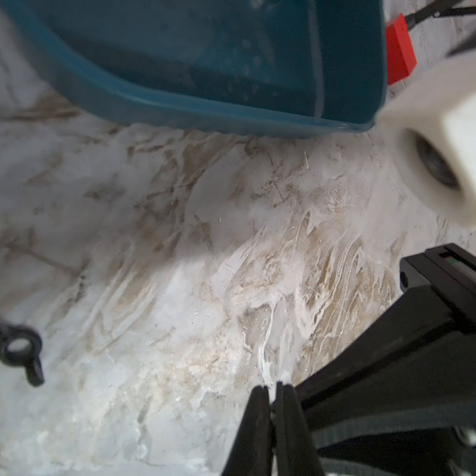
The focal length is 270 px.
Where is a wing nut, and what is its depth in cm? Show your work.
Pixel: (16, 350)
Endpoints: (9, 323), (33, 386)
Size in pixels = sqrt((33 - 9)**2 + (386 - 323)**2) = 67 px
Real size ~ 3.2 cm
Distance from the camera = focal length * real size / size in pixels = 270 * 3.2 / 67 = 12.9 cm
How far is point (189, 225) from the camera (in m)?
0.183
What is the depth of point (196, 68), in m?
0.179
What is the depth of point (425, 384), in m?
0.081
